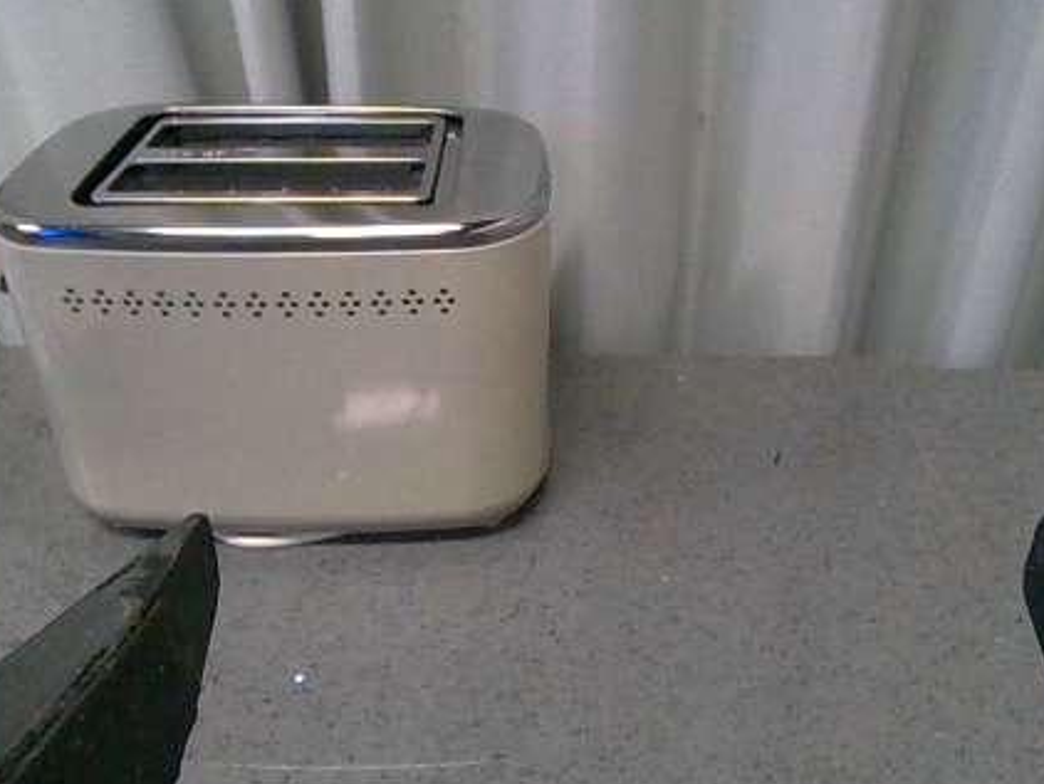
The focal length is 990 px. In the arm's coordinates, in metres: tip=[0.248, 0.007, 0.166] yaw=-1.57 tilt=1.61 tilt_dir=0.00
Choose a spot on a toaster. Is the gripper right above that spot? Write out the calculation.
Toaster: pixel (280, 307)
Going straight down, the gripper lands: below the picture
Gap right in the picture ≈ -0.115 m
Gap up in the picture ≈ 0.299 m
Picture right, in the arm's axes = (cos(yaw), sin(yaw)) = (cos(-1.57), sin(-1.57)) = (0.001, -1.000)
Picture up, in the arm's axes = (-sin(yaw), cos(yaw)) = (1.000, 0.001)
Move = gap right × picture right + gap up × picture up = -0.115 × (0.001, -1.000) + 0.299 × (1.000, 0.001) = (0.299, 0.115) m
New position = tip + move = (0.248, 0.007) + (0.299, 0.115) = (0.547, 0.122) m
Distance to move = √(0.299² + 0.115²) = 0.320 m
Lined up (within 0.02 m)? 0.320 ≥ 0.02, so no
